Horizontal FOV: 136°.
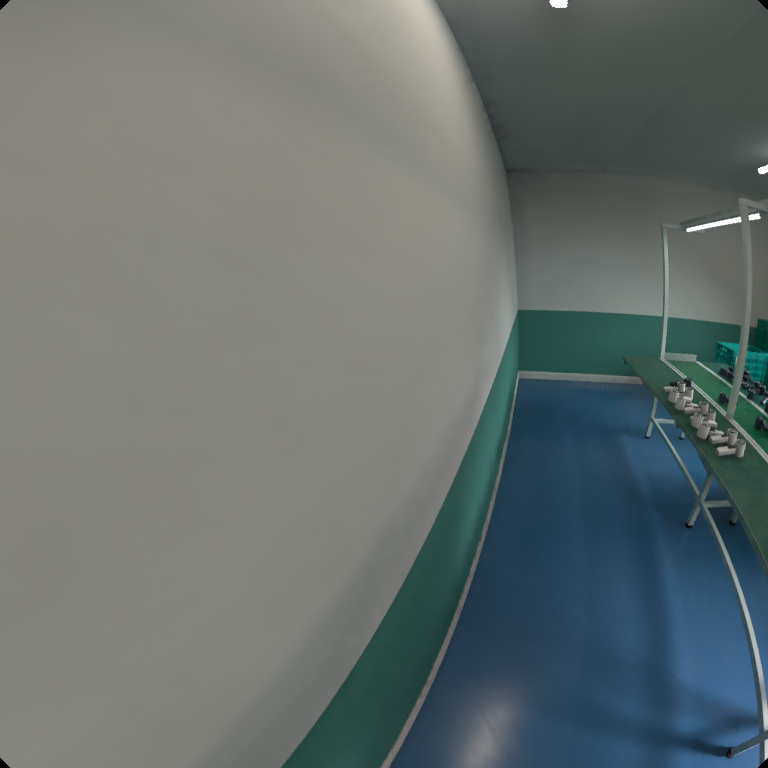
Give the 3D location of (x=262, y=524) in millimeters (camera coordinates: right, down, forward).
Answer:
(-90, 105, 213)

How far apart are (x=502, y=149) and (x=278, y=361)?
3.635 metres

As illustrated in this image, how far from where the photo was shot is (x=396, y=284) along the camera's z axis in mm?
408

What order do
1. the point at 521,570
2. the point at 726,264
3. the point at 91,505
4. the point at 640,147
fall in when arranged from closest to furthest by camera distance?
the point at 91,505 < the point at 521,570 < the point at 640,147 < the point at 726,264

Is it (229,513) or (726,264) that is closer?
(229,513)

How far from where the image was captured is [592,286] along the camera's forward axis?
3374 millimetres

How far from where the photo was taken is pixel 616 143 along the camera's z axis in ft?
6.311

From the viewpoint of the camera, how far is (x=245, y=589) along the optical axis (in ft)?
0.629

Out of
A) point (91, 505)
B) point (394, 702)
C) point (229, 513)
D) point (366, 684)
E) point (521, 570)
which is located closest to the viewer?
point (91, 505)

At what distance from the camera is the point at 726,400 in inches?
44.99

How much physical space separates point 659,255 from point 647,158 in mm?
1287

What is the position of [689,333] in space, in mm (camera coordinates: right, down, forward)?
(4051, -670, 2883)

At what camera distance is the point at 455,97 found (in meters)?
0.795

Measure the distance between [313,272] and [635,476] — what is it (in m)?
2.644

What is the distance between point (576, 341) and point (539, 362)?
59.3 cm

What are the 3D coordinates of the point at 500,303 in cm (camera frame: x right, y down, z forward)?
(65.0, -44.9, 168.5)

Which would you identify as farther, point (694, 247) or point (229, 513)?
point (694, 247)

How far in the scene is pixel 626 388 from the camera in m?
3.364

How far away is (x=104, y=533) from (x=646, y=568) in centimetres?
207.0

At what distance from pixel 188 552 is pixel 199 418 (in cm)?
8.5

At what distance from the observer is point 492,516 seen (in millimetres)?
1836

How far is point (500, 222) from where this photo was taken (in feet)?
6.214

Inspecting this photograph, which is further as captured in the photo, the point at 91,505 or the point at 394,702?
the point at 394,702
